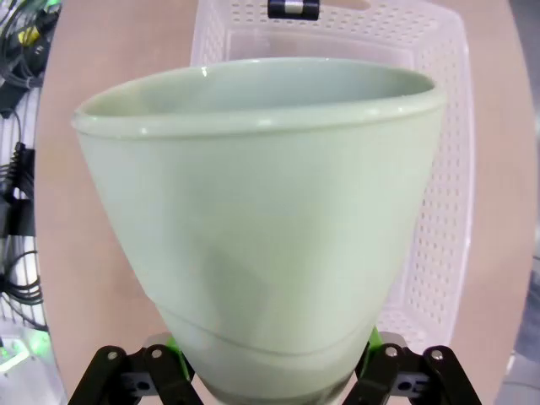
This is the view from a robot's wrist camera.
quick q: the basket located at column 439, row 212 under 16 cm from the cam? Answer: no
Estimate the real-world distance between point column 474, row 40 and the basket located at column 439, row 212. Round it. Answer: About 23 cm apart.
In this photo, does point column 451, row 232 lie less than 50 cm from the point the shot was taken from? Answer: yes
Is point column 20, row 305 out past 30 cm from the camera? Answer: yes
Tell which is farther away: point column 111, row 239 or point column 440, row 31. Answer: Point column 111, row 239 is the farther one.
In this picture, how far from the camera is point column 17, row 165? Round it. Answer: 35 cm, roughly.
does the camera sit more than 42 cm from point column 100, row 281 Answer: no
